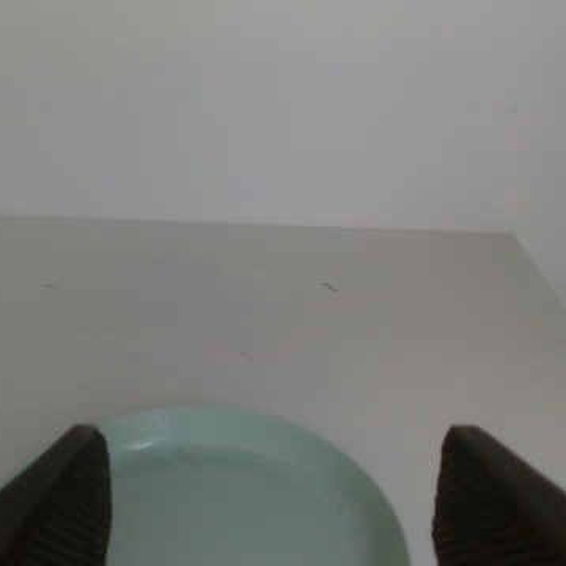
(1) If the end effector should aim straight at the mint bowl at <227, 496>, what in-plane move is needed?
Solution: Left by 0.5 inches, down by 5.5 inches
(2) Does the TCP fall short of the mint bowl at <227, 496> after 20 inches along its heading?
Solution: No
